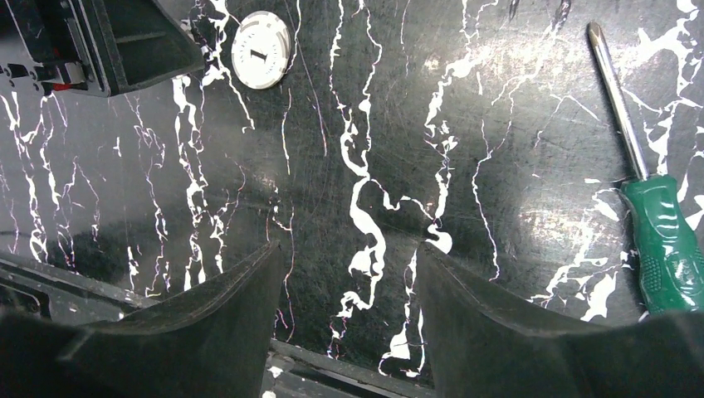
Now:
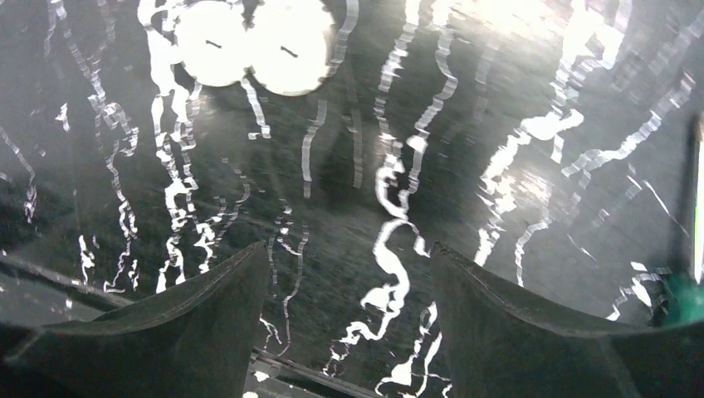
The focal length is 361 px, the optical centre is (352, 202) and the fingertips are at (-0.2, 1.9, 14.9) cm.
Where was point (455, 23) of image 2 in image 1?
[369, 5]
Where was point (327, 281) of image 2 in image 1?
[316, 252]
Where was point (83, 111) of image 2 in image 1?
[129, 139]
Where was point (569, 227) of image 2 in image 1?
[511, 153]
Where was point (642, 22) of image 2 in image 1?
out of view
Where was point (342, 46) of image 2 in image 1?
[294, 43]
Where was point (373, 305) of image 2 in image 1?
[358, 270]
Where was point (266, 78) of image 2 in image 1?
[246, 78]
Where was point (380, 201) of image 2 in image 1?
[347, 165]
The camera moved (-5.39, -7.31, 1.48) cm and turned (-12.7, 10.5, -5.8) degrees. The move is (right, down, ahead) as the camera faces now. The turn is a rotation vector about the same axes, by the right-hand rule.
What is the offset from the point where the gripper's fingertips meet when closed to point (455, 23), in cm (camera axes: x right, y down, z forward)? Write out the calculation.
In image 1: (369, 5)
Lens distortion: small
With the camera's turn undone = (369, 5) rotated by (12.7, -10.5, 5.8) degrees = (328, -116)
Disparity in y = -116 - 23 = -139 px
Pixels from centre = -116 - 202 = -318 px
Depth = (focal length * move down - pixels from centre * move ahead) / disparity = (361 * (-7.31) - (-318) * 1.48) / (-139) = (-2638.91 - (-470.64)) / (-139) = -2168.27 / (-139) = 15.6 cm
Right of the camera = (x - centre x) * depth / focal length = (455 - 352) * 15.6 / 361 = 4.5 cm
Down from the camera = (y - centre y) * depth / focal length = (23 - 202) * 15.6 / 361 = -7.7 cm
Offset = (right, down, depth) - fingertips = (4.5, -7.7, 15.6) - (-0.2, 1.9, 14.9) = (4.7, -9.6, 0.7) cm
Between the fingers? no
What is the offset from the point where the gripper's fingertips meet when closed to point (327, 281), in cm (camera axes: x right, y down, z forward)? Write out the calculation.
In image 1: (316, 252)
Lens distortion: small
With the camera's turn undone = (316, 252) rotated by (12.7, -10.5, 5.8) degrees = (246, 164)
Disparity in y = 164 - 281 = -117 px
Pixels from centre = 164 - 202 = -38 px
Depth = (focal length * move down - pixels from centre * move ahead) / disparity = (361 * (-7.31) - (-38) * 1.48) / (-117) = (-2638.91 - (-56.24)) / (-117) = -2582.67 / (-117) = 22.1 cm
Right of the camera = (x - centre x) * depth / focal length = (327 - 352) * 22.1 / 361 = -1.5 cm
Down from the camera = (y - centre y) * depth / focal length = (281 - 202) * 22.1 / 361 = 4.8 cm
Offset = (right, down, depth) - fingertips = (-1.5, 4.8, 22.1) - (-0.2, 1.9, 14.9) = (-1.3, 2.9, 7.2) cm
Between the fingers? no
